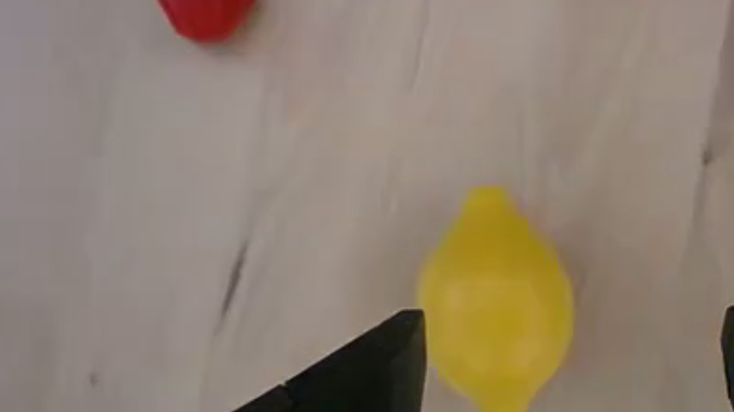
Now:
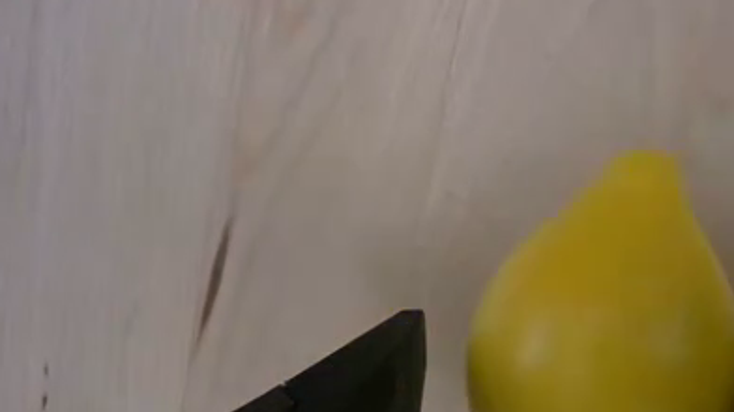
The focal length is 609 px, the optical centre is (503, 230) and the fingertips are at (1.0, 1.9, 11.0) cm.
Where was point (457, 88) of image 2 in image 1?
[403, 150]
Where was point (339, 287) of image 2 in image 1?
[327, 278]
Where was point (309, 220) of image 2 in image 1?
[305, 236]
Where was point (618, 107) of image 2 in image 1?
[504, 161]
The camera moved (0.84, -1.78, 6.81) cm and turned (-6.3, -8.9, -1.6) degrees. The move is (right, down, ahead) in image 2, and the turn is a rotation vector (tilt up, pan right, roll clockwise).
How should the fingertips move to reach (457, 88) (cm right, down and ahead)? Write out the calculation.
Same point in image 1: (403, 150)
Lens distortion: small
Corrected for the turn = (403, 150) rotated by (6.3, 8.9, 1.6) degrees = (501, 81)
Shift in x = 501 − 457 = 44 px
Pixels from centre = 501 − 503 = -2 px
Depth = (focal length × move right − pixels from centre × move ahead) ÷ shift = (609 × 0.84 − (-2) × 6.81) ÷ 44 = (511.56 − (-13.62)) ÷ 44 = 525.18 ÷ 44 = 11.9 cm
Right of the camera = (x − centre x) × depth ÷ focal length = (457 − 503) × 11.9 ÷ 609 = -0.9 cm
Down from the camera = (y − centre y) × depth ÷ focal length = (88 − 230) × 11.9 ÷ 609 = -2.8 cm
From the fingertips = (right, down, depth) − fingertips = (-0.9, -2.8, 11.9) − (1.0, 1.9, 11.0) = (-1.9, -4.7, 0.9) cm
Between the fingers? no
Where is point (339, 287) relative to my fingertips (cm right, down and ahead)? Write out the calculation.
Same point in image 1: (327, 278)
Lens distortion: small
Corrected for the turn = (327, 278) rotated by (6.3, 8.9, 1.6) degrees = (426, 207)
Shift in x = 426 − 339 = 87 px
Pixels from centre = 426 − 503 = -77 px
Depth = (focal length × move right − pixels from centre × move ahead) ÷ shift = (609 × 0.84 − (-77) × 6.81) ÷ 87 = (511.56 − (-524.37)) ÷ 87 = 1035.93 ÷ 87 = 11.9 cm
Right of the camera = (x − centre x) × depth ÷ focal length = (339 − 503) × 11.9 ÷ 609 = -3.2 cm
Down from the camera = (y − centre y) × depth ÷ focal length = (287 − 230) × 11.9 ÷ 609 = 1.1 cm
From the fingertips = (right, down, depth) − fingertips = (-3.2, 1.1, 11.9) − (1.0, 1.9, 11.0) = (-4.2, -0.8, 0.9) cm
Between the fingers? maybe
